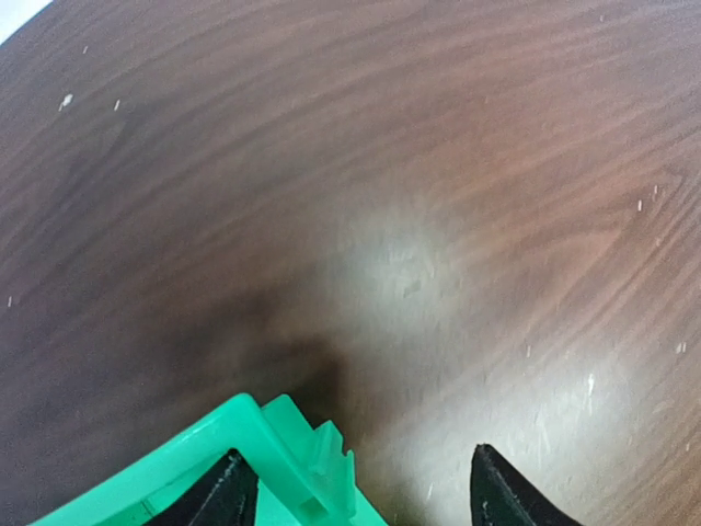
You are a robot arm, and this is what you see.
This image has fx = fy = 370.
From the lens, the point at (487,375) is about 6 in away.
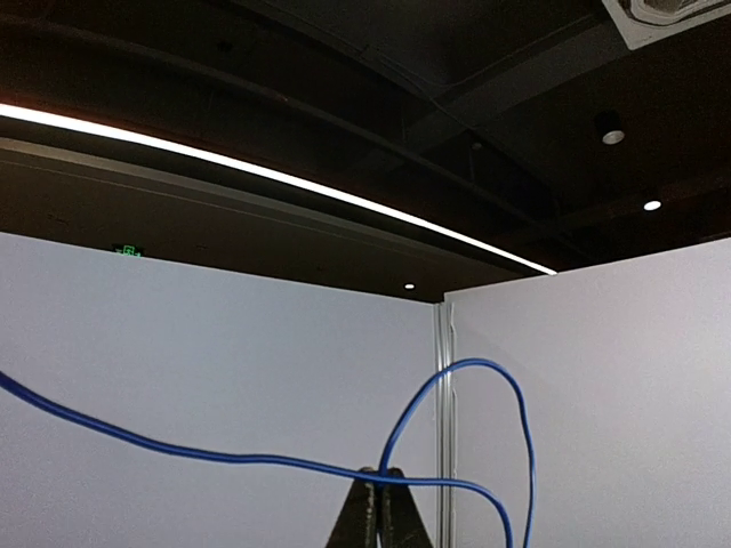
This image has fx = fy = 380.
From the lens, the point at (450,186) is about 129 in away.
